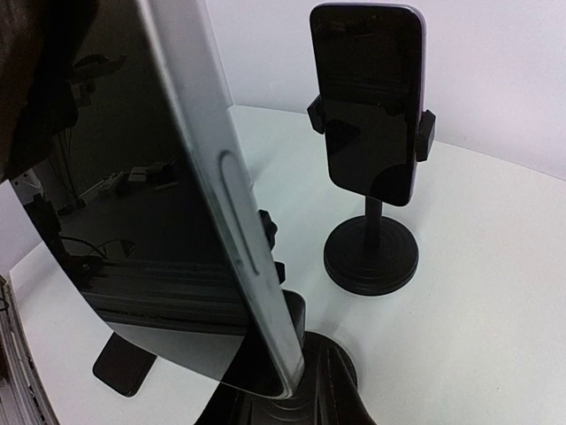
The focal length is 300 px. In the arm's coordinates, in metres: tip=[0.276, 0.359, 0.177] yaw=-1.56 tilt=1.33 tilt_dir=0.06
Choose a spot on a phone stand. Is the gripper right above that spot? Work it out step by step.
Phone stand: at (370, 251)
Going straight down, the gripper lands at: (274, 368)
Error right in the image ≈ 0.078 m
Error up in the image ≈ 0.185 m
Image right, in the arm's axes = (cos(yaw), sin(yaw)) = (cos(-1.56), sin(-1.56)) = (0.011, -1.000)
Image up, in the arm's axes = (-sin(yaw), cos(yaw)) = (1.000, 0.011)
Move = error right × image right + error up × image up = 0.078 × (0.011, -1.000) + 0.185 × (1.000, 0.011) = (0.186, -0.076) m
Target = tip + move = (0.276, 0.359) + (0.186, -0.076) = (0.462, 0.283) m
Length of the move = √(0.186² + (-0.076)²) = 0.201 m
Lined up (within 0.02 m)? 0.201 ≥ 0.02, so no
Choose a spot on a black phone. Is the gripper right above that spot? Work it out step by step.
Black phone: at (122, 365)
Going straight down, the gripper lands at: (274, 368)
Error right in the image ≈ -0.209 m
Error up in the image ≈ 0.069 m
Image right, in the arm's axes = (cos(yaw), sin(yaw)) = (cos(-1.56), sin(-1.56)) = (0.011, -1.000)
Image up, in the arm's axes = (-sin(yaw), cos(yaw)) = (1.000, 0.011)
Move = error right × image right + error up × image up = -0.209 × (0.011, -1.000) + 0.069 × (1.000, 0.011) = (0.067, 0.210) m
Target = tip + move = (0.276, 0.359) + (0.067, 0.210) = (0.343, 0.569) m
Length of the move = √(0.067² + 0.210²) = 0.220 m
Lined up (within 0.02 m)? 0.220 ≥ 0.02, so no
